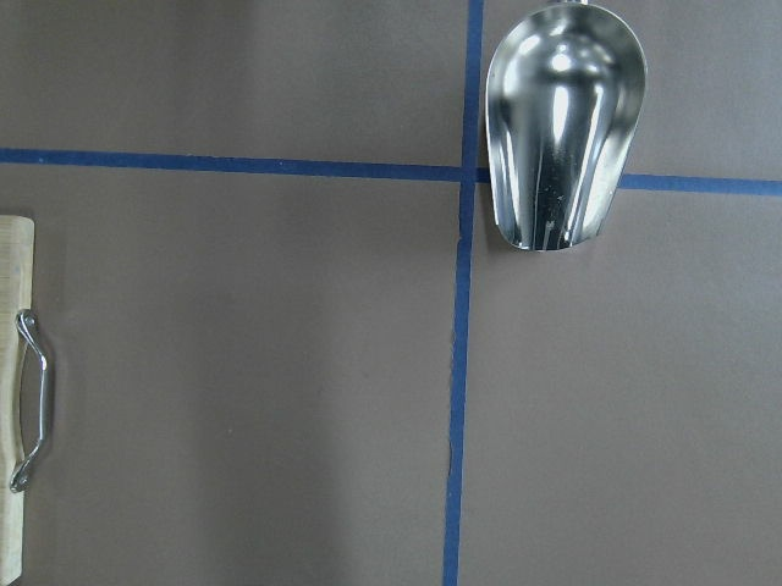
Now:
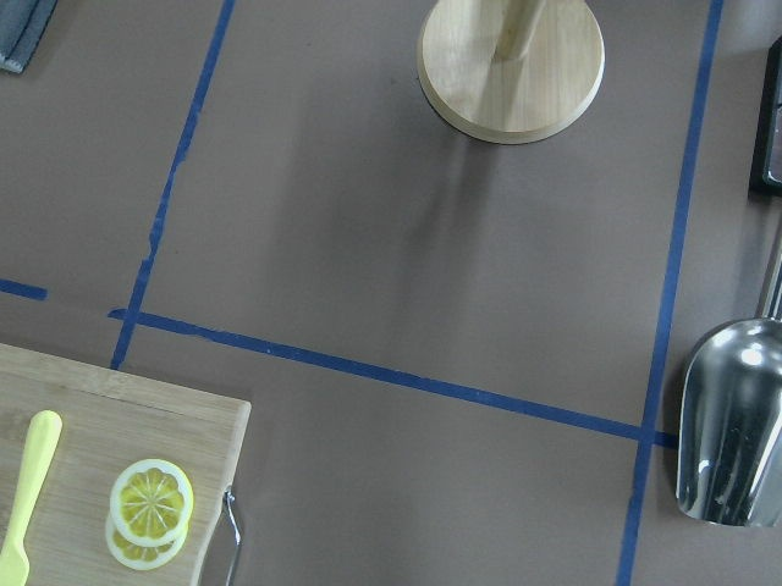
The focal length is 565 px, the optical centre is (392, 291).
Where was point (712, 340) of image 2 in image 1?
[512, 46]
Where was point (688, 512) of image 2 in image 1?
[518, 244]
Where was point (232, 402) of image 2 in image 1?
[4, 218]
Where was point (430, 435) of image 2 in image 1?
[237, 217]
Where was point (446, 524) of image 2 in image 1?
[270, 305]
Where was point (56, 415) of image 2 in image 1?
out of view
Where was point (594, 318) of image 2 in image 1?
[397, 58]
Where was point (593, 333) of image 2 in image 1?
[397, 76]
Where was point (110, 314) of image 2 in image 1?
out of view
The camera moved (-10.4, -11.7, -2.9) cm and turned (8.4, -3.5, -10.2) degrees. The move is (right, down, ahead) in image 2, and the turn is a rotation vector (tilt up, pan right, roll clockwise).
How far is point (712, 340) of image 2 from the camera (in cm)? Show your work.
In image 1: (512, 46)
Lens distortion: small
Without the rotation = (512, 46) rotated by (-8.4, 3.5, 10.2) degrees = (575, 162)
Parallax in y = 162 − 340 = -178 px
Pixels from centre = 162 − 291 = -129 px
Depth = (focal length × move down − pixels from centre × move ahead) ÷ parallax = (565 × (-11.7) − (-129) × (-2.9)) ÷ (-178) = (-6610.5 − 374.1) ÷ (-178) = -6984.6 ÷ (-178) = 39.2 cm
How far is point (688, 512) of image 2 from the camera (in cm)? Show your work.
In image 1: (518, 244)
Lens distortion: small
Without the rotation = (518, 244) rotated by (-8.4, 3.5, 10.2) degrees = (554, 353)
Parallax in y = 353 − 512 = -159 px
Pixels from centre = 353 − 291 = 62 px
Depth = (focal length × move down − pixels from centre × move ahead) ÷ parallax = (565 × (-11.7) − 62 × (-2.9)) ÷ (-159) = (-6610.5 − (-179.8)) ÷ (-159) = -6430.7 ÷ (-159) = 40.4 cm
